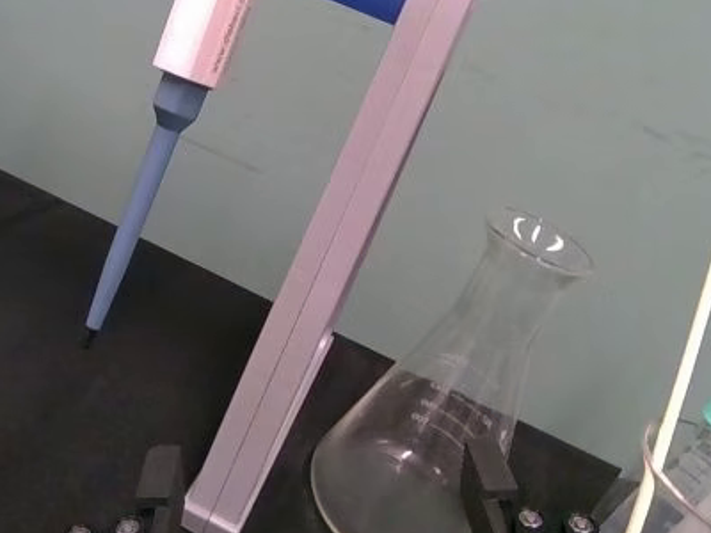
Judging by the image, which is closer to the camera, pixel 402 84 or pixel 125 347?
pixel 402 84

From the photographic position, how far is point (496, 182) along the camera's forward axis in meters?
0.647

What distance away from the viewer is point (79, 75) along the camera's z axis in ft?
2.315

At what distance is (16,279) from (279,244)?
14.81 inches

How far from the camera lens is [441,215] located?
0.670 metres

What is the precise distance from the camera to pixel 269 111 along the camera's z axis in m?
0.676

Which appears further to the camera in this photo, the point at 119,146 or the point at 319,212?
the point at 119,146

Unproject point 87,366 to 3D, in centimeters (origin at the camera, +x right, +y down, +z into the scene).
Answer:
(-13.1, 4.9, 33.4)

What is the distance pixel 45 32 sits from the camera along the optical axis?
2.280ft

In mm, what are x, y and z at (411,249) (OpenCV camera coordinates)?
(53, -17, 688)

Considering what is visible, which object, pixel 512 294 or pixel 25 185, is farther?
pixel 25 185

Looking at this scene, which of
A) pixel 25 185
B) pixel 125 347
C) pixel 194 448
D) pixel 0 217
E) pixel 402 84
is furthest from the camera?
pixel 25 185

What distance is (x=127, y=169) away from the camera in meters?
0.736

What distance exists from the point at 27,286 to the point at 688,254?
21.19 inches

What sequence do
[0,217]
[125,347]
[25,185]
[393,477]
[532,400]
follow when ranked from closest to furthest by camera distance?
[393,477], [125,347], [0,217], [25,185], [532,400]

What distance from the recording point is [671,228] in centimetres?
63.1

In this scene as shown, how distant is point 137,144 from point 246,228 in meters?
0.147

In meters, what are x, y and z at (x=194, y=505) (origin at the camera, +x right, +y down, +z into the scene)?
(-0.063, 0.093, 0.273)

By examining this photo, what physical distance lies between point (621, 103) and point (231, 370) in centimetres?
41.3

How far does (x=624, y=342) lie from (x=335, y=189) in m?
0.504

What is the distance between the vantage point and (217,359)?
0.377 metres

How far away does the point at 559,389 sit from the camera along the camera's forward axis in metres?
0.709

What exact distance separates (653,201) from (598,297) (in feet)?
0.327
